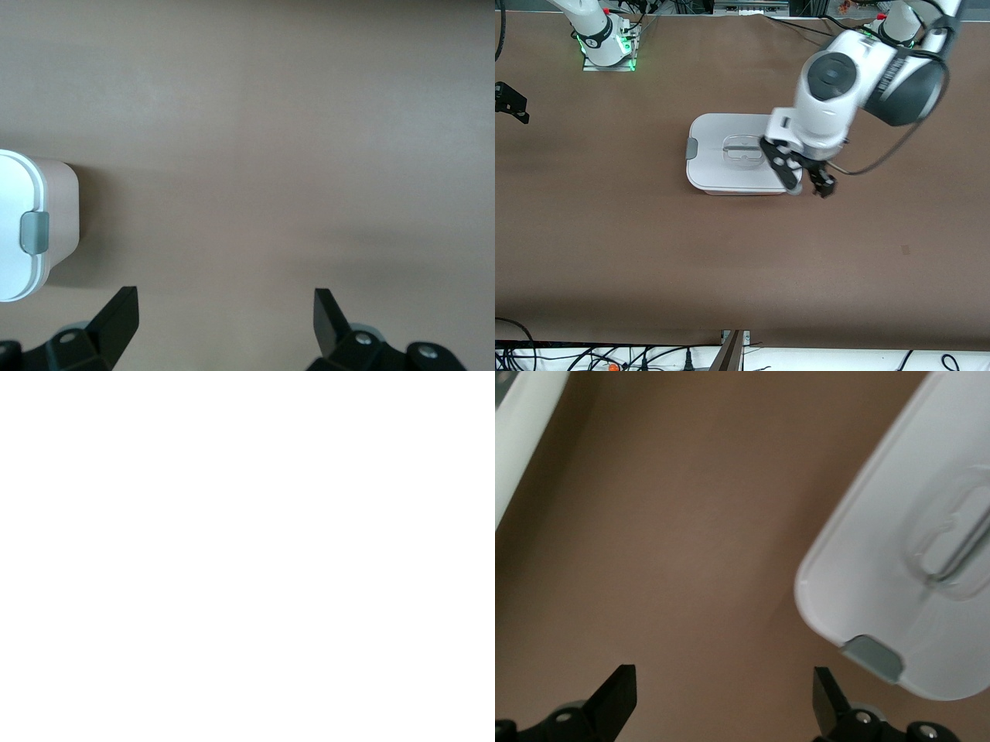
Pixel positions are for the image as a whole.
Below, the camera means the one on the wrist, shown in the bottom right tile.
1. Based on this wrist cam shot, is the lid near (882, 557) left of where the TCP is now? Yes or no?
no
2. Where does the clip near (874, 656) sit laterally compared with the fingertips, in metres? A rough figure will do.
right: 0.15 m
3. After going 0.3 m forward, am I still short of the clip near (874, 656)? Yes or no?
no
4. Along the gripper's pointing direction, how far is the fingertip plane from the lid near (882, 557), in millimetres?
143 mm
